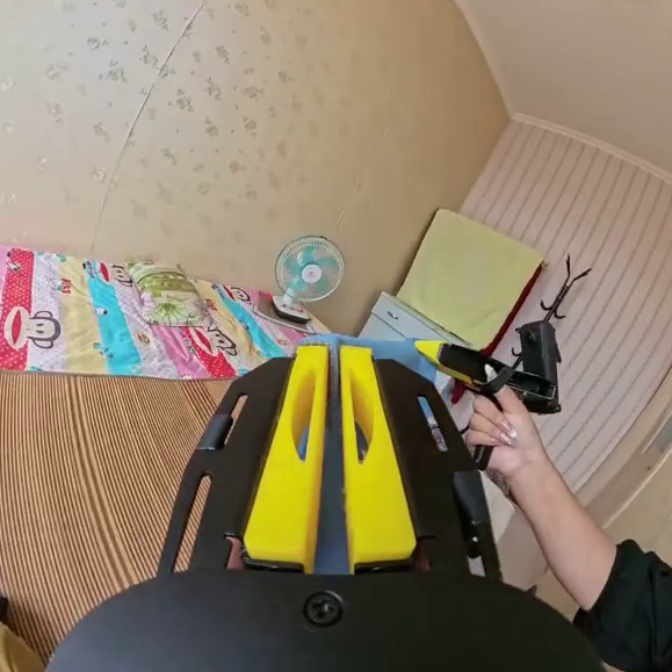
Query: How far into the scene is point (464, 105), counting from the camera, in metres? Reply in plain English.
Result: From where the picture was taken, point (464, 105) is about 2.451 metres away.
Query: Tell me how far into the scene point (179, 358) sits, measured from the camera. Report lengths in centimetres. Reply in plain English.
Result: Seen from the camera, point (179, 358) lies at a depth of 112.4 centimetres.
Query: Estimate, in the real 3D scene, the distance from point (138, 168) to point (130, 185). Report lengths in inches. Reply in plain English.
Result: The 3D distance between point (138, 168) and point (130, 185) comes to 3.4 inches.
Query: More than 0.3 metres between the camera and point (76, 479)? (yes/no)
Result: Yes.
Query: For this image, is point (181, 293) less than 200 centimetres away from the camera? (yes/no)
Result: Yes.
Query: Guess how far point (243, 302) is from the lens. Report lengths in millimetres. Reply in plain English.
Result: From the viewpoint of this photo, point (243, 302) is 1946 millimetres away.
